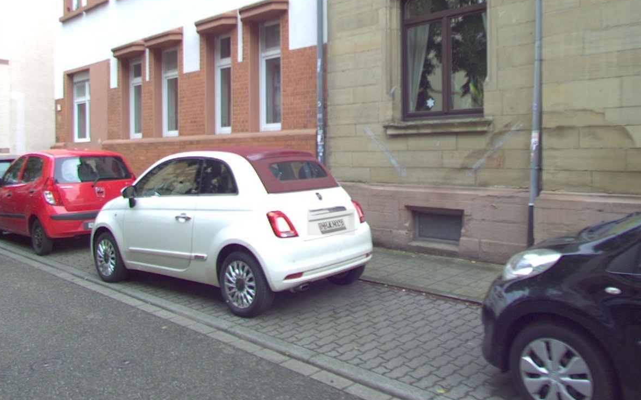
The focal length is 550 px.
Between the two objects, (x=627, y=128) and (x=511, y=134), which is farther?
(x=511, y=134)

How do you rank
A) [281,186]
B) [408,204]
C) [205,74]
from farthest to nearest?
[205,74]
[408,204]
[281,186]

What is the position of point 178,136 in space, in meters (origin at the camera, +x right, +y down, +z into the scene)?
(-2.98, -1.30, 11.48)

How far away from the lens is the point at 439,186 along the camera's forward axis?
707 centimetres

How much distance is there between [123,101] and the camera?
44.1 ft

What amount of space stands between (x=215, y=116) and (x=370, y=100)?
165 inches

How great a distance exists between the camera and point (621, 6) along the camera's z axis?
5.24m

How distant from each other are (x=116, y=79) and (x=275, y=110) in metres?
5.47

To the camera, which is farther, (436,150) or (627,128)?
(436,150)

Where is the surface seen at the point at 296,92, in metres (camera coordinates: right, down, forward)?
(-0.40, -1.72, 8.92)

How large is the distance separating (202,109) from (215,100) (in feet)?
1.07

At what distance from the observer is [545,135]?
19.9 feet

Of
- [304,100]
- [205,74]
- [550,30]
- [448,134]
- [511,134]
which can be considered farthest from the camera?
[205,74]

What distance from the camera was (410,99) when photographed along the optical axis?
7.76 m

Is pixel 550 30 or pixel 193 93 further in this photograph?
pixel 193 93

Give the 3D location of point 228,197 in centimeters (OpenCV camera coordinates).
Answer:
(-85, -3, 509)

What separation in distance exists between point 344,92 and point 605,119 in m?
3.81

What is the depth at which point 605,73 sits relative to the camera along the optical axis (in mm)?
5427

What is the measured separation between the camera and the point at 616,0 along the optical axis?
5.25m

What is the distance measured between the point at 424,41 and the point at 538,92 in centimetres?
228

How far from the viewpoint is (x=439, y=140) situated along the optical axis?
707 centimetres

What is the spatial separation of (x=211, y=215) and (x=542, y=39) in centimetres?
395

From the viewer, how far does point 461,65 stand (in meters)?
10.2
